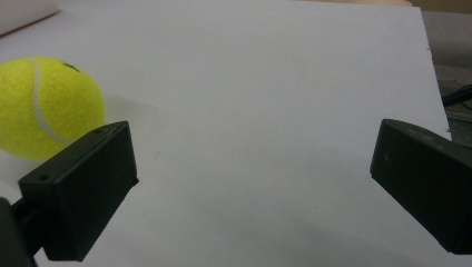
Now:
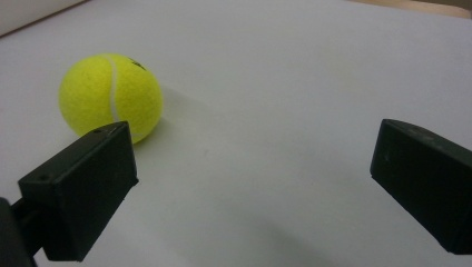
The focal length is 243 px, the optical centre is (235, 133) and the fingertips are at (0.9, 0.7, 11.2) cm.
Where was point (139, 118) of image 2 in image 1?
[73, 122]
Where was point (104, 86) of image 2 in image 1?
[23, 88]
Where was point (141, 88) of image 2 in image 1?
[73, 89]
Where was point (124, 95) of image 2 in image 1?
[50, 97]
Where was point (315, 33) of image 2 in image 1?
[269, 32]
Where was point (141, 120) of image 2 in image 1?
[77, 124]
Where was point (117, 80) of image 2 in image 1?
[41, 81]
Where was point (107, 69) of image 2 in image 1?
[28, 70]
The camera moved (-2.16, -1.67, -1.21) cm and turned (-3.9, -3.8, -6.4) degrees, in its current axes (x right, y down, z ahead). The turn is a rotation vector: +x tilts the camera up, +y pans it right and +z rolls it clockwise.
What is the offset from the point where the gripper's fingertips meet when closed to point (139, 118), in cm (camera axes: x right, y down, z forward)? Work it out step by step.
Match in image 1: (73, 122)
Lens distortion: small
With the camera's turn undone = (73, 122) rotated by (3.9, 3.8, 6.4) degrees = (97, 90)
Parallax in x = 97 - 139 = -42 px
Pixels from centre = 97 - 235 = -138 px
Depth = (focal length * move right - pixels from centre * move ahead) / parallax = (243 * (-2.16) - (-138) * (-1.21)) / (-42) = (-524.88 - 166.98) / (-42) = -691.86 / (-42) = 16.5 cm
Right of the camera = (x - centre x) * depth / focal length = (139 - 235) * 16.5 / 243 = -6.5 cm
Down from the camera = (y - centre y) * depth / focal length = (118 - 133) * 16.5 / 243 = -1.0 cm
Offset = (right, down, depth) - fingertips = (-6.5, -1.0, 16.5) - (0.9, 0.7, 11.2) = (-7.4, -1.7, 5.3) cm
Between the fingers? no
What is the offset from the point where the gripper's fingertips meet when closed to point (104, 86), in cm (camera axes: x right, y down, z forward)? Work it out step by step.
Match in image 1: (23, 88)
Lens distortion: small
With the camera's turn undone = (23, 88) rotated by (3.9, 3.8, 6.4) degrees = (53, 52)
Parallax in x = 53 - 104 = -51 px
Pixels from centre = 53 - 235 = -182 px
Depth = (focal length * move right - pixels from centre * move ahead) / parallax = (243 * (-2.16) - (-182) * (-1.21)) / (-51) = (-524.88 - 220.22) / (-51) = -745.1 / (-51) = 14.6 cm
Right of the camera = (x - centre x) * depth / focal length = (104 - 235) * 14.6 / 243 = -7.9 cm
Down from the camera = (y - centre y) * depth / focal length = (86 - 133) * 14.6 / 243 = -2.8 cm
Offset = (right, down, depth) - fingertips = (-7.9, -2.8, 14.6) - (0.9, 0.7, 11.2) = (-8.8, -3.5, 3.4) cm
Between the fingers? no
